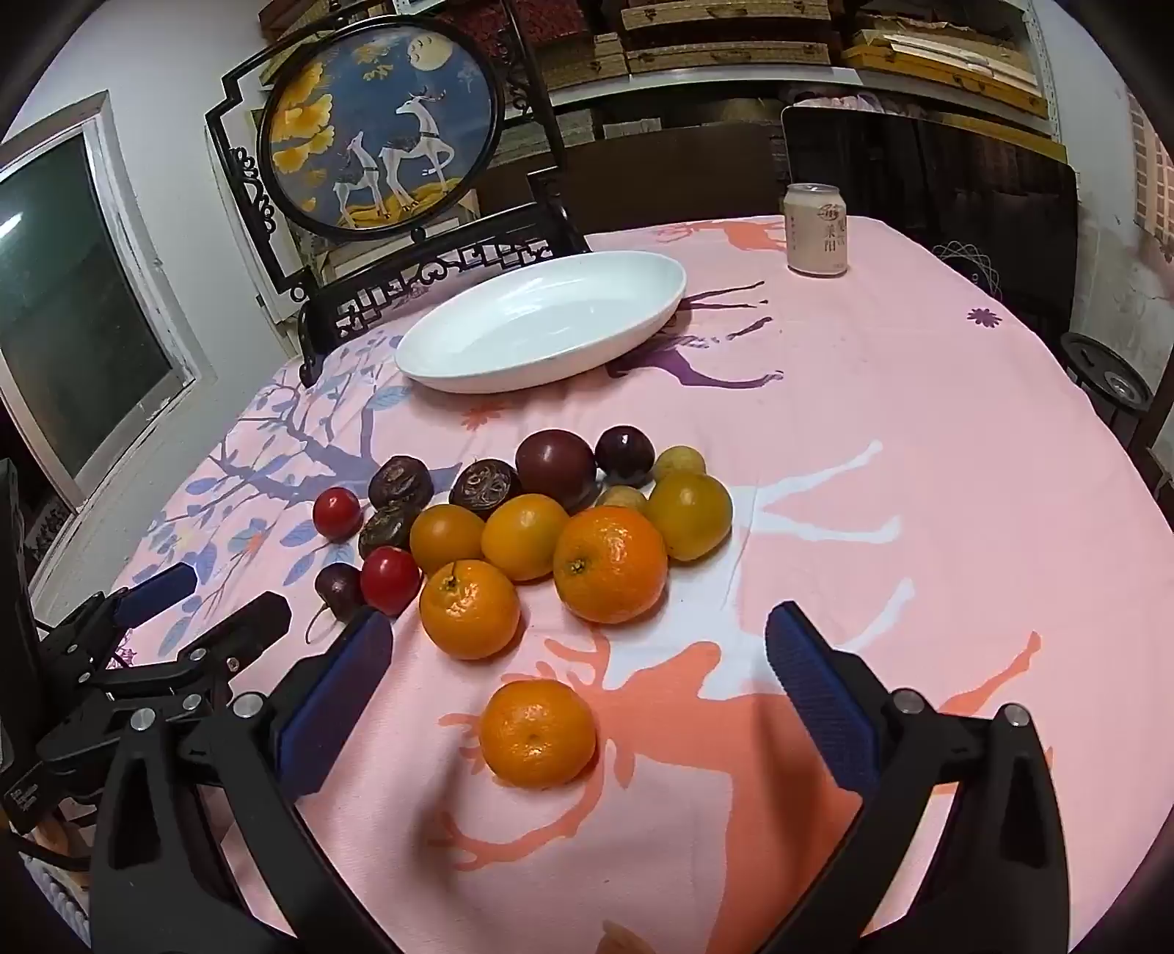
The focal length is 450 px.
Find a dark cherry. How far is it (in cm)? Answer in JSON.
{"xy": [625, 455], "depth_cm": 21.2}
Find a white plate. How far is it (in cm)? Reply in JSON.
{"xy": [544, 323], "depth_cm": 39.2}
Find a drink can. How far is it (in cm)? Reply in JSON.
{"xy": [817, 213], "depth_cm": 32.2}
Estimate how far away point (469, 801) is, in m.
0.126
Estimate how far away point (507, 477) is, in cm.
22.3
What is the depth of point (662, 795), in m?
0.118
